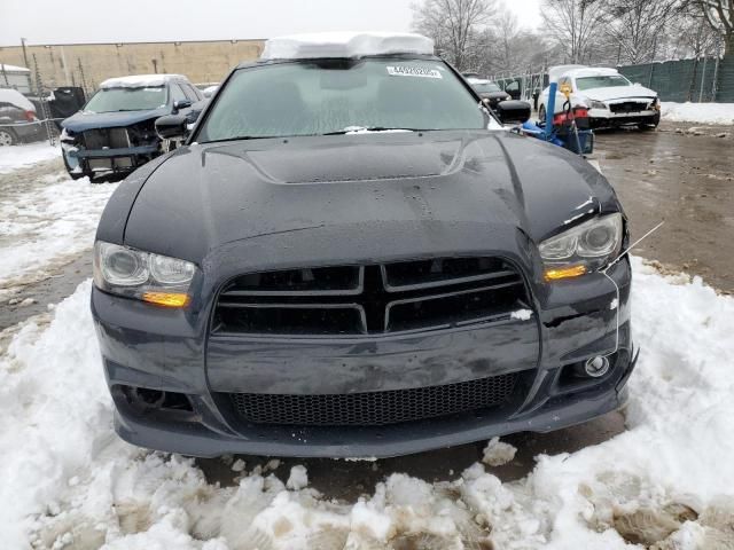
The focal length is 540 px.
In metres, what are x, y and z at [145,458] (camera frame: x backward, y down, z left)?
(-2.04, 0.70, 0.84)

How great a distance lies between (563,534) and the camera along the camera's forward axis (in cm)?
160

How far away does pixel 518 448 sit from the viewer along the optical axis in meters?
2.04

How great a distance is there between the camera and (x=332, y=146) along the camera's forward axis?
2.38 m

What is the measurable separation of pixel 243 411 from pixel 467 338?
768 mm

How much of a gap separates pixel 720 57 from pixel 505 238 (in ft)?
80.5

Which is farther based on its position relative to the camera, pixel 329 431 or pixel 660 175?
pixel 660 175

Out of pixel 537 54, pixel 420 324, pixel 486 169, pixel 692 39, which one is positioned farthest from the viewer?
pixel 537 54

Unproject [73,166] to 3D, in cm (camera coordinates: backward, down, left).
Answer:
(-811, -163, 440)

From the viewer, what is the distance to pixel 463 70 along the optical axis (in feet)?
144

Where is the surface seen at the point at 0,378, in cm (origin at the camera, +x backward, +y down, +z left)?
(-264, 51, 180)

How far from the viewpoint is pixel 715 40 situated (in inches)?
1309

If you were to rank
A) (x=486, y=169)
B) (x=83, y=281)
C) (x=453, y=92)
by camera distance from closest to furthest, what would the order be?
(x=486, y=169) < (x=453, y=92) < (x=83, y=281)

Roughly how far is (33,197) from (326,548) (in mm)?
8210

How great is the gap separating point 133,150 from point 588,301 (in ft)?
25.2

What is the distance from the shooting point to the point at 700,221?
5.21 meters

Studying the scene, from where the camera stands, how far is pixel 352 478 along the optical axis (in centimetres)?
193

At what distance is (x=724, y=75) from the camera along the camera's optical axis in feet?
65.8

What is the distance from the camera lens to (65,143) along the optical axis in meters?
8.00

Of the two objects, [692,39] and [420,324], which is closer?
[420,324]

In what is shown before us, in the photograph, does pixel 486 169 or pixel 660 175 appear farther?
pixel 660 175

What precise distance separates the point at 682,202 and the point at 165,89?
26.6 ft

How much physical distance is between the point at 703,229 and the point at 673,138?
351 inches
